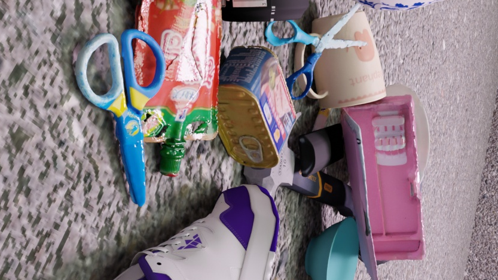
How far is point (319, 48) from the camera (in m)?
0.590
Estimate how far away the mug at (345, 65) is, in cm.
65.1
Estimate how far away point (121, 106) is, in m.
0.363
